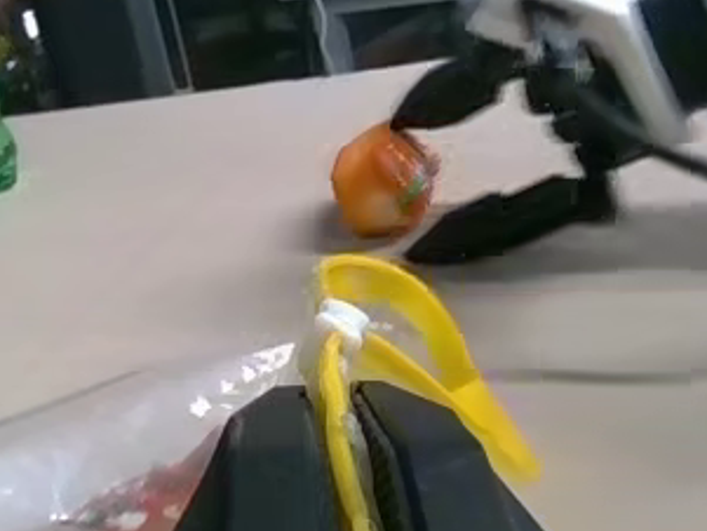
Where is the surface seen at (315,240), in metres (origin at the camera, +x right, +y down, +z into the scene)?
(-0.018, -0.011, 0.437)

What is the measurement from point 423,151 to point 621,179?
0.302 feet

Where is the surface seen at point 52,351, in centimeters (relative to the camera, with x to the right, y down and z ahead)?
(-12.4, 3.6, 37.3)

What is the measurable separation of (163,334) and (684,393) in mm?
195

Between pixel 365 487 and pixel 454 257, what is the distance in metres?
0.306

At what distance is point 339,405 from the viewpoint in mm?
87

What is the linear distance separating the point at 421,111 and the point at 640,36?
94mm

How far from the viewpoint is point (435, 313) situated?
147mm

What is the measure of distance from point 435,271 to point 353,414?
11.78 inches

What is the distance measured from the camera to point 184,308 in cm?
39.1

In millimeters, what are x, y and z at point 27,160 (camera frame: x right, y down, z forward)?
(-243, -78, 678)

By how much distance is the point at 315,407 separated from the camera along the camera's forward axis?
0.283 feet

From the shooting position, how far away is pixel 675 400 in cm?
27.5

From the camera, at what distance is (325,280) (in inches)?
4.90

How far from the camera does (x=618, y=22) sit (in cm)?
30.7

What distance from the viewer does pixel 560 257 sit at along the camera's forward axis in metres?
0.373

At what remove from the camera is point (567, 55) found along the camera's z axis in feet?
1.003
